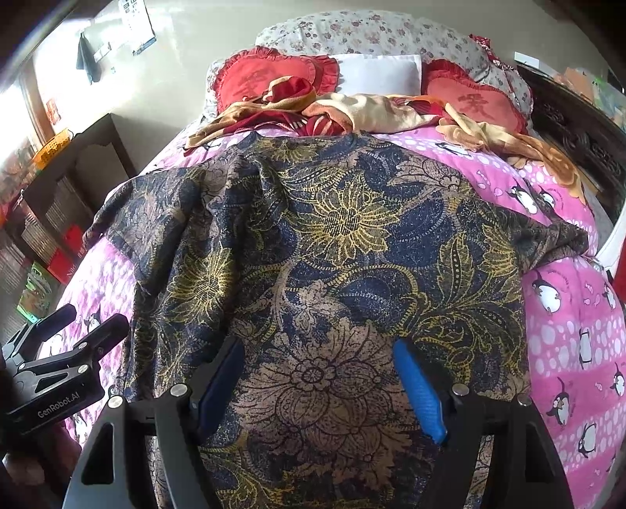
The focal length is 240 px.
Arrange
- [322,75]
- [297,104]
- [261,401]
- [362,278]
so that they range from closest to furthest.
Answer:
[261,401], [362,278], [297,104], [322,75]

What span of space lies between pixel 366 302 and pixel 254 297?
10.1cm

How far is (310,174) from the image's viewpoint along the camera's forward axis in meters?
0.237

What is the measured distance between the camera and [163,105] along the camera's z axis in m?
0.895

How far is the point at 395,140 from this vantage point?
0.296 meters

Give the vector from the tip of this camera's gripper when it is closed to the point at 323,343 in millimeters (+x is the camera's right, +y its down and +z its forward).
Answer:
(5, 16, 61)

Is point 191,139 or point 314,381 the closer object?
point 314,381

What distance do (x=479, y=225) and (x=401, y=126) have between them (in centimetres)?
24.5

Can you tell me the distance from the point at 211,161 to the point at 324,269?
0.237 metres

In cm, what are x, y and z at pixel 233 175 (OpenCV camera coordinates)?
(-9.4, -11.8, 24.7)

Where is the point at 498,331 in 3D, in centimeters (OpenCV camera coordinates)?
(16.2, 4.7, 16.5)

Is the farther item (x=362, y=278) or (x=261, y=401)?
(x=362, y=278)

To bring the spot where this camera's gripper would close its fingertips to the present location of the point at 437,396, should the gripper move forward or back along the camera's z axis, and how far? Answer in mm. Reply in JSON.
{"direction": "back", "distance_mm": 60}

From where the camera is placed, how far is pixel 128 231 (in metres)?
0.286

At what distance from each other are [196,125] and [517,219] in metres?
1.004

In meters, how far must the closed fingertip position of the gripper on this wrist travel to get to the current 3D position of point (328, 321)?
0.069

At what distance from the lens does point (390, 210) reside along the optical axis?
0.696 ft

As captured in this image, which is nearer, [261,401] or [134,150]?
[261,401]

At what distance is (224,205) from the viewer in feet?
0.739

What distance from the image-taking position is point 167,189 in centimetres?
25.6

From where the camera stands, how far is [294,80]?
311 mm

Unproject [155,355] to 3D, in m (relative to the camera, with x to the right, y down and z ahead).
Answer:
(-0.165, 0.080, 0.200)

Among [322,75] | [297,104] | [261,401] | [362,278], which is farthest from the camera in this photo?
[322,75]

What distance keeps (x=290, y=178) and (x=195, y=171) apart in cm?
12.0

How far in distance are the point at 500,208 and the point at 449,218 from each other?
0.208 ft

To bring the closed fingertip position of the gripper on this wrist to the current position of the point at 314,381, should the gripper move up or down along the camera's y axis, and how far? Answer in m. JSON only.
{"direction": "down", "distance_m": 0.043}

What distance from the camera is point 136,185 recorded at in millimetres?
309
